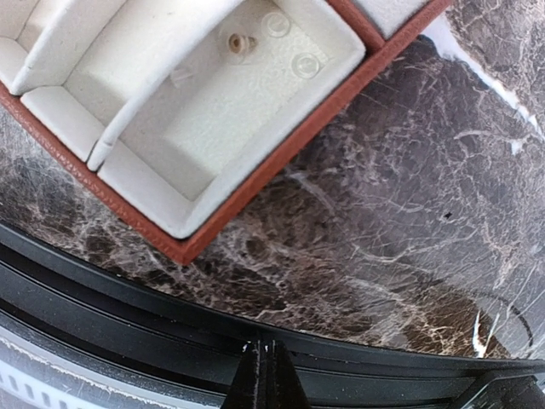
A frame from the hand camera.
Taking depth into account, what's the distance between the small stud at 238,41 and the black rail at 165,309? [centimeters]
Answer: 8.4 cm
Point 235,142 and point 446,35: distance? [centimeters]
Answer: 7.4 cm
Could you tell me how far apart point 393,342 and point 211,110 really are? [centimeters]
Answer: 11.7 cm
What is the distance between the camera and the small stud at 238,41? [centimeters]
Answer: 6.1 cm
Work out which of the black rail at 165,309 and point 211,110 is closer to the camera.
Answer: point 211,110
